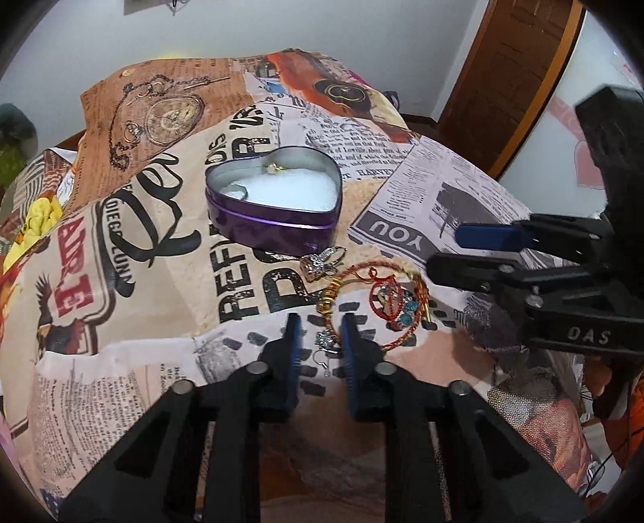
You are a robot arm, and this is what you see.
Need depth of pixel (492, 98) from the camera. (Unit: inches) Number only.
47.7
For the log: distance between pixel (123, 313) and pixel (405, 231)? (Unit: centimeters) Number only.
22.1
